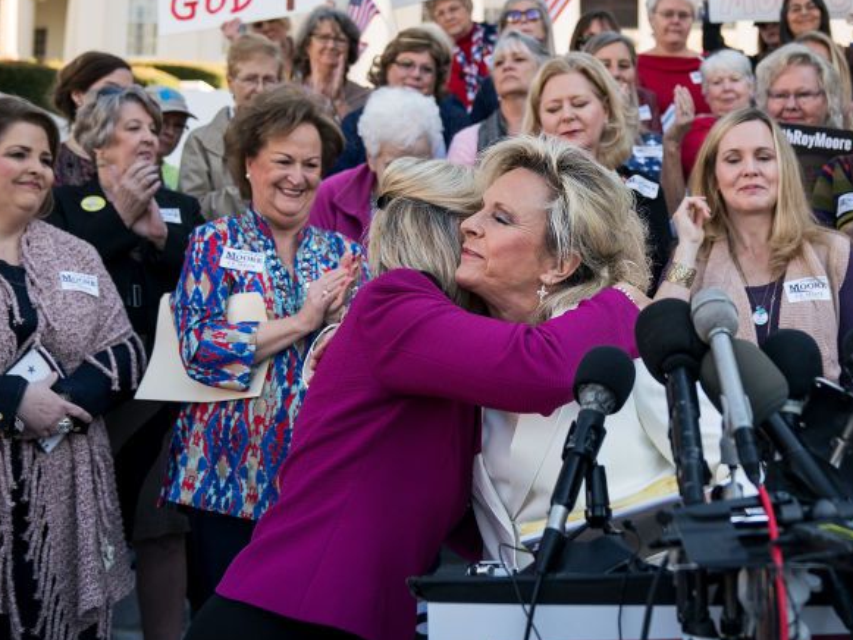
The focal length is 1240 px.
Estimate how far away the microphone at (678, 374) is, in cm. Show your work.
Edges: (648, 305), (704, 500)
True size across the line of sight: about 32.8 cm
Size in pixels = sqrt((704 - 648)^2 + (500 - 305)^2) = 203 px
Depth = focal length * true size / size in pixels = 1240 * 32.8 / 203 = 200.4 cm
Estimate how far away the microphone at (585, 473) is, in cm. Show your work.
Edges: (605, 346), (553, 572)
True size across the line of sight: about 37.9 cm
Size in pixels = sqrt((605 - 553)^2 + (572 - 346)^2) = 232 px
Depth = focal length * true size / size in pixels = 1240 * 37.9 / 232 = 202.6 cm
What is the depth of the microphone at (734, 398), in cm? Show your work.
Edges: (709, 289), (751, 493)
True size across the line of sight: about 31.3 cm
Size in pixels = sqrt((751 - 709)^2 + (493 - 289)^2) = 208 px
Depth = focal length * true size / size in pixels = 1240 * 31.3 / 208 = 186.6 cm
